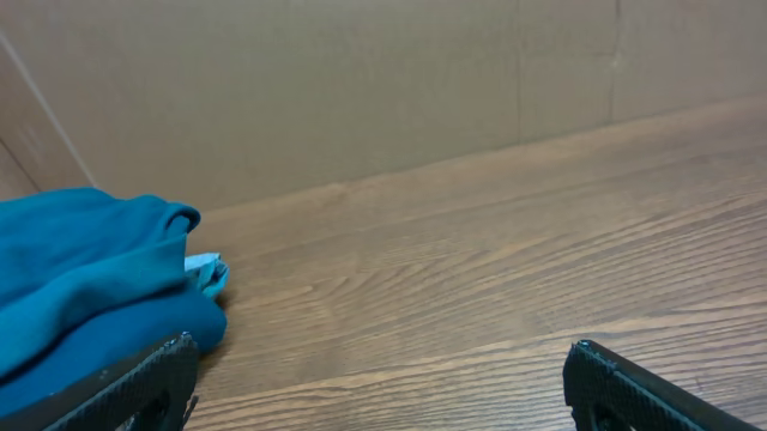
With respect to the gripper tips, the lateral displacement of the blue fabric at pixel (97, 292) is 7.6 inches left.
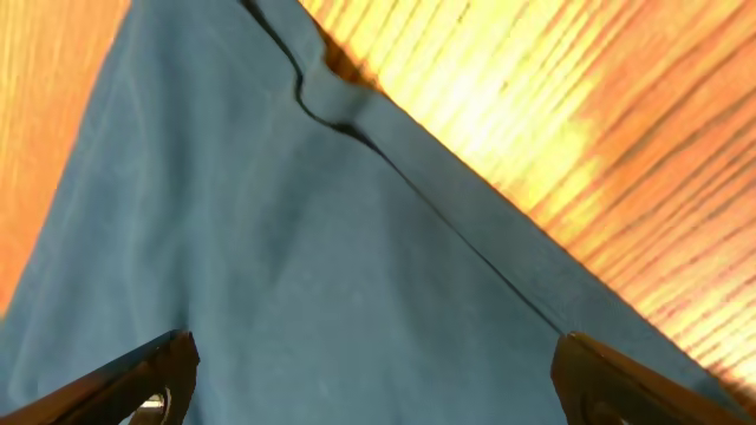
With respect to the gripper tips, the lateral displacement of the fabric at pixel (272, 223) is 2.2 inches left.
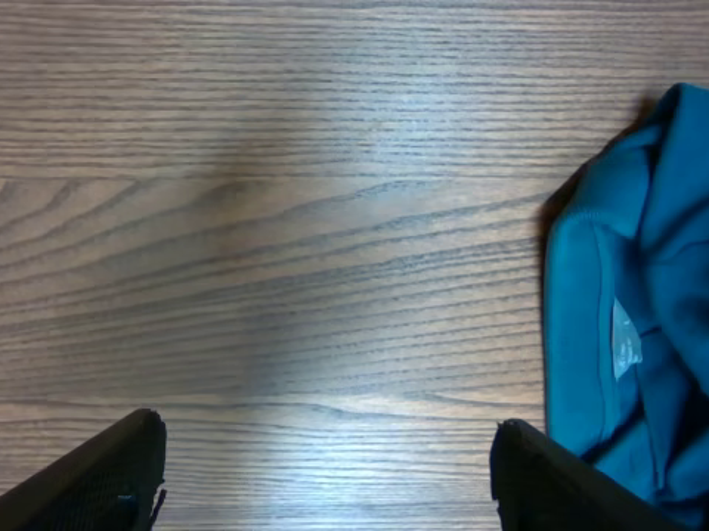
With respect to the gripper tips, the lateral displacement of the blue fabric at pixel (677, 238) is 6.7 inches right.
